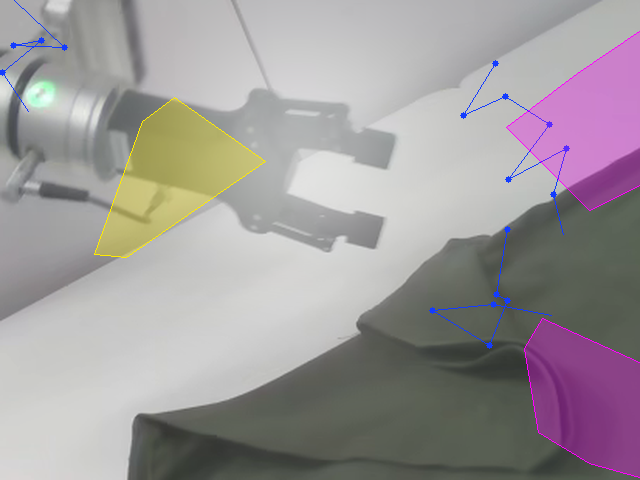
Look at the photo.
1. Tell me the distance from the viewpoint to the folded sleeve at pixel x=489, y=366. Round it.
45 cm
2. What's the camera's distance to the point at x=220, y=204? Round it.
82 cm
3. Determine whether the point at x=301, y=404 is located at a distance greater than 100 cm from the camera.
no
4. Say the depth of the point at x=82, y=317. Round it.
71 cm
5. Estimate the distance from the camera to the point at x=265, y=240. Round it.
70 cm
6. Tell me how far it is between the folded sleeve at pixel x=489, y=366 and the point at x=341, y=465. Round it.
8 cm
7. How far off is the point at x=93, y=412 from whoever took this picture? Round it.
57 cm
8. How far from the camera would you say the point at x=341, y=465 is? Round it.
43 cm
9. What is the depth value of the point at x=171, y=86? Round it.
80 cm
